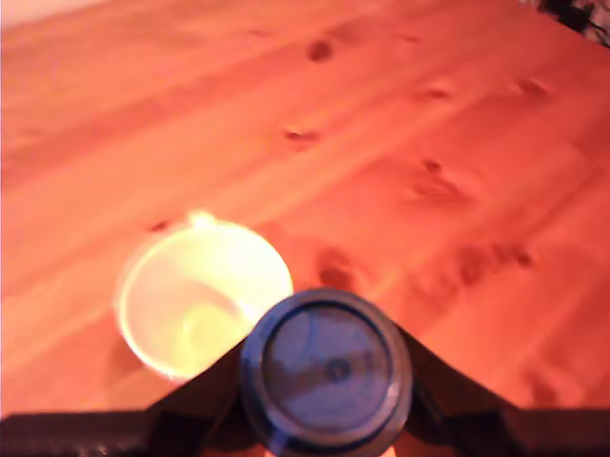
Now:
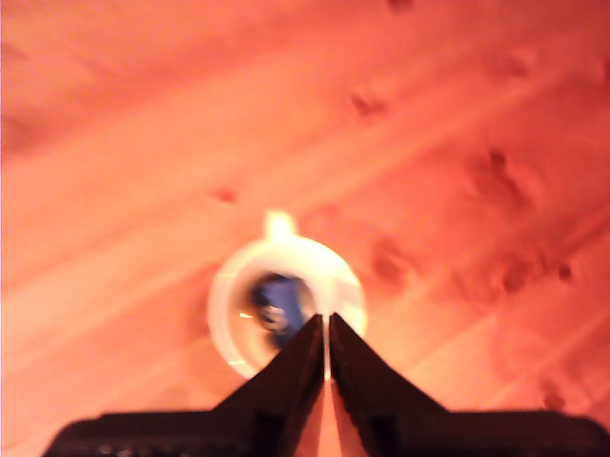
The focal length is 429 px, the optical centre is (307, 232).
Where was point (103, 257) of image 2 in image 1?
[24, 299]
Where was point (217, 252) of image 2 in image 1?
hidden
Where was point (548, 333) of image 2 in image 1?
[520, 321]
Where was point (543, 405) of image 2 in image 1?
[532, 398]
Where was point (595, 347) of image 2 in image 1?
[575, 330]
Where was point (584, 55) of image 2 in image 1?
[499, 77]
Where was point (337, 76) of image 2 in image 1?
[268, 116]
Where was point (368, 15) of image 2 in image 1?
[293, 68]
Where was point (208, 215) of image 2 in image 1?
[140, 246]
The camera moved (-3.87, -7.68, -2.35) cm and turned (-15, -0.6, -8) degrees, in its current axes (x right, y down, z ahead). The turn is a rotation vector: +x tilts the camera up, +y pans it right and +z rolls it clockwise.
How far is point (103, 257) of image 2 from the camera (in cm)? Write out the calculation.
In image 1: (24, 299)
Lens distortion: small
With the camera's turn undone = (24, 299) rotated by (15, 0.6, 8) degrees = (30, 146)
Disparity in y = 146 − 257 = -111 px
Pixels from centre = 146 − 232 = -86 px
Depth = (focal length × move down − pixels from centre × move ahead) ÷ disparity = (429 × (-7.68) − (-86) × (-2.35)) ÷ (-111) = (-3294.72 − 202.1) ÷ (-111) = -3496.82 ÷ (-111) = 31.5 cm
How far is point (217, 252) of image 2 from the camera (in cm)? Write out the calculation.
In image 1: hidden, so can't triangulate
Depth ≈ 32.9 cm
